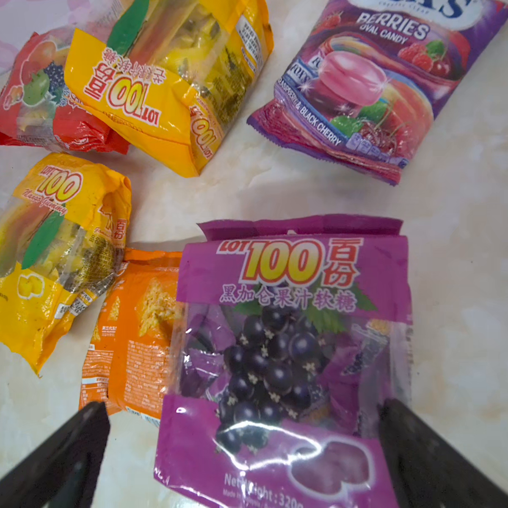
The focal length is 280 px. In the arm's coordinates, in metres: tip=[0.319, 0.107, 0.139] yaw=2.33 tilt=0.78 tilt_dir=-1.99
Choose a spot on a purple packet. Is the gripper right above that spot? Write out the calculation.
Purple packet: at (280, 365)
Going straight down, the gripper lands at: (268, 393)
Offset right in the image: about 0.006 m
Offset up in the image: about 0.011 m
Image right, in the arm's axes = (cos(yaw), sin(yaw)) = (cos(2.33), sin(2.33)) = (-0.688, 0.725)
Image up, in the arm's axes = (-sin(yaw), cos(yaw)) = (-0.725, -0.688)
Move = offset right * image right + offset up * image up = 0.006 * (-0.688, 0.725) + 0.011 * (-0.725, -0.688) = (-0.012, -0.003) m
Goal = tip + move = (0.319, 0.107) + (-0.012, -0.003) = (0.307, 0.104) m
Distance to move = sqrt((-0.012)^2 + (-0.003)^2) = 0.012 m
Lined up (within 0.02 m)? 0.012 < 0.02, so yes
